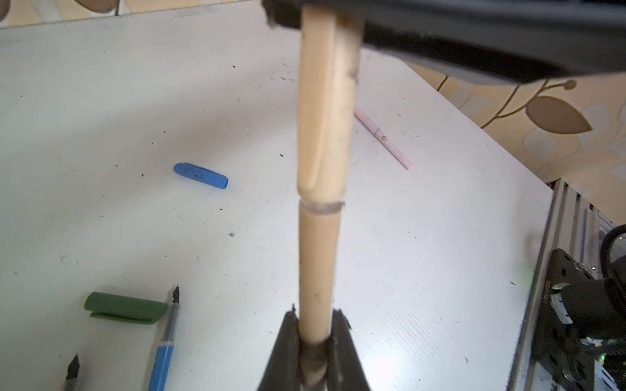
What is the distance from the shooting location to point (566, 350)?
0.29 m

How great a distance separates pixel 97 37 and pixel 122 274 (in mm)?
331

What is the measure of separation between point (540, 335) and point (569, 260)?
162 mm

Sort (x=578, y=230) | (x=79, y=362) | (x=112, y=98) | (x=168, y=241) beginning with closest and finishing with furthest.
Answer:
(x=79, y=362)
(x=168, y=241)
(x=112, y=98)
(x=578, y=230)

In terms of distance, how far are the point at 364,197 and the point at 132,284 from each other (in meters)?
0.27

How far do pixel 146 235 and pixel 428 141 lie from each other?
0.45 metres

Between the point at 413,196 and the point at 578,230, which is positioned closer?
the point at 413,196

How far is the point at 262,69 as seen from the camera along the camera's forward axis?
1.319ft

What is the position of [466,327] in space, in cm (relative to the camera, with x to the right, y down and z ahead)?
(18.5, 14.8, 28.4)

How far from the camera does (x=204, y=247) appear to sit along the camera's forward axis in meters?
0.24

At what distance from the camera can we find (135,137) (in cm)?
28.0

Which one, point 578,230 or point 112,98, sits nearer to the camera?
point 112,98

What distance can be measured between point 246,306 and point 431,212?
0.28 m

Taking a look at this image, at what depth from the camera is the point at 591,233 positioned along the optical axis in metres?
0.45

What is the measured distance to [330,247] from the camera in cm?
6.2

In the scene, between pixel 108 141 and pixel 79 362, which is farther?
pixel 108 141

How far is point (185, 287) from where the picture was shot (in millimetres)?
224

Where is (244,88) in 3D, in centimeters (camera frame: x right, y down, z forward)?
(-10.7, -15.8, 36.9)

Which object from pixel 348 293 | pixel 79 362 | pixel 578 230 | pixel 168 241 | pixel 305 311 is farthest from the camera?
pixel 578 230

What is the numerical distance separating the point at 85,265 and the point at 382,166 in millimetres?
365

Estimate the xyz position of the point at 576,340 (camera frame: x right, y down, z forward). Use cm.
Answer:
(33.1, 17.0, 29.6)

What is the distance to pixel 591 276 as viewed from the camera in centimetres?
37.7

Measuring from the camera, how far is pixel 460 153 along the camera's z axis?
448 millimetres
